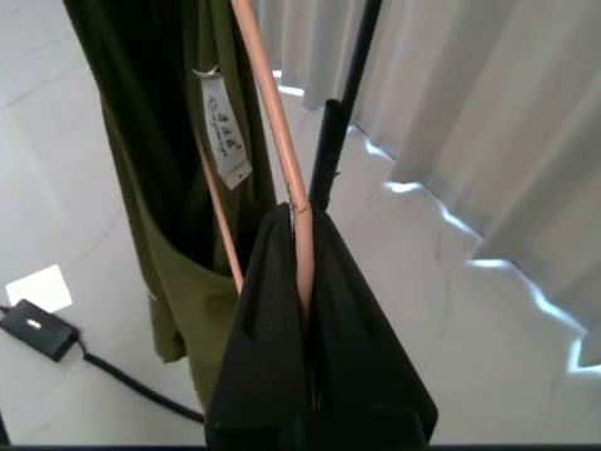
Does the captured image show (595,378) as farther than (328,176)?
Yes

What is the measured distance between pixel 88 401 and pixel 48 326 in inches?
9.24

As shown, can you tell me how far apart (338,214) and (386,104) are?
0.466 m

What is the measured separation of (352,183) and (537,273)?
2.219 ft

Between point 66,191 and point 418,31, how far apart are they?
1.287m

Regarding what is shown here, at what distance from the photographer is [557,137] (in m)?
1.116

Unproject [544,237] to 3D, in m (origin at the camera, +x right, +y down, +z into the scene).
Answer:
(0.728, 0.036, 1.295)

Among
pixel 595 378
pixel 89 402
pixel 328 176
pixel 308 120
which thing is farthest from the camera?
pixel 308 120

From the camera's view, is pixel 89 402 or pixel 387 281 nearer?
pixel 89 402

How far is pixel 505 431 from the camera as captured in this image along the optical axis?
111.1cm

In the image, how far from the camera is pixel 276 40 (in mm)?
1813

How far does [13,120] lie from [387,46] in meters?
1.463

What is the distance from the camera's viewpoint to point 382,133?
165.8 centimetres

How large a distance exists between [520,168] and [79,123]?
1587mm

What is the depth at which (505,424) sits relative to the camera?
1122 millimetres

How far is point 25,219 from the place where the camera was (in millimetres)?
1253

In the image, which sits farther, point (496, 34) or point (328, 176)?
point (496, 34)

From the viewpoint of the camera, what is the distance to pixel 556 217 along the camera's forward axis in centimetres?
123.3

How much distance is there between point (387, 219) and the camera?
4.928 feet

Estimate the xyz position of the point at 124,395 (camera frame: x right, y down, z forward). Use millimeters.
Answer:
(-455, 440, 1004)

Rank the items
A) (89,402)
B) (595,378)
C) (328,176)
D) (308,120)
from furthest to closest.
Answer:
(308,120) → (595,378) → (89,402) → (328,176)

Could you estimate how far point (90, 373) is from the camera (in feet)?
3.336

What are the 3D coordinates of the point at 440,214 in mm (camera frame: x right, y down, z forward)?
(505, -39, 1543)
